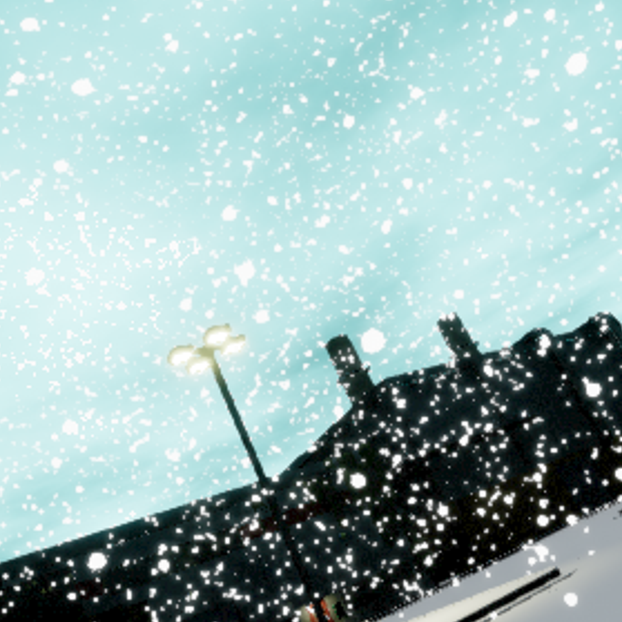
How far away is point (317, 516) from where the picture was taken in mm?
47023

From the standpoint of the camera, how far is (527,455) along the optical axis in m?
58.3

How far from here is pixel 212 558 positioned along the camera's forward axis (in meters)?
42.4

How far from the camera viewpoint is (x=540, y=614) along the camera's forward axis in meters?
12.2

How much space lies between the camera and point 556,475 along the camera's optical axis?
59.2 meters

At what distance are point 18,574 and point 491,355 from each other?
138 ft

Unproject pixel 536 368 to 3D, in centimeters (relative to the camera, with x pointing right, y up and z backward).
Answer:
(2065, -587, -6557)

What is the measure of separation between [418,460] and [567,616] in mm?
43206

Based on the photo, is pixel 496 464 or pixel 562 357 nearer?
pixel 496 464

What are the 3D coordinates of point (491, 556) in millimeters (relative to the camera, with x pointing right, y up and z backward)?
(13499, -18730, -51762)

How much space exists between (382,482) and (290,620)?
40.8 ft

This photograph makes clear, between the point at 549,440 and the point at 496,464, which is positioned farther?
the point at 549,440

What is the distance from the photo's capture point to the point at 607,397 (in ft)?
222

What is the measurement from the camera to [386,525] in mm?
48935

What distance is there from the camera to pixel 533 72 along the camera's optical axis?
6746 millimetres

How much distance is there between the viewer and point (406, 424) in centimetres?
5479

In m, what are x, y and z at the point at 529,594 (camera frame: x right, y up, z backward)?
(5.01, -6.61, -15.78)

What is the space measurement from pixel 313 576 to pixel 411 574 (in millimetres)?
7654

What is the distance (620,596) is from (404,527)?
40.6m

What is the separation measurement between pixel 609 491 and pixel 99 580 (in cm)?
4439
